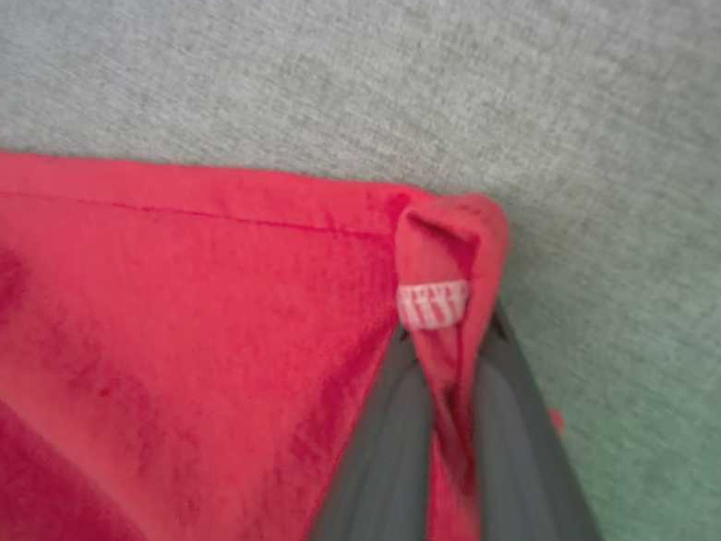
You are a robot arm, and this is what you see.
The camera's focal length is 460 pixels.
<question>Tell me how far into the scene the surface at (211, 280) sits, measured from the camera. (Unit: centimeters)</question>
<answer>11.2 centimeters</answer>
<question>Estimate the camera's range to the surface at (280, 397). (Unit: centimeters)</question>
<answer>10.8 centimeters</answer>
<question>camera to the small white tag located at (432, 306) distance pls
(Unit: centimeters)</question>
<answer>7.3 centimeters</answer>
<question>Distance of the surface at (668, 56) from the lens in centimeters?</question>
<answer>7.3 centimeters</answer>
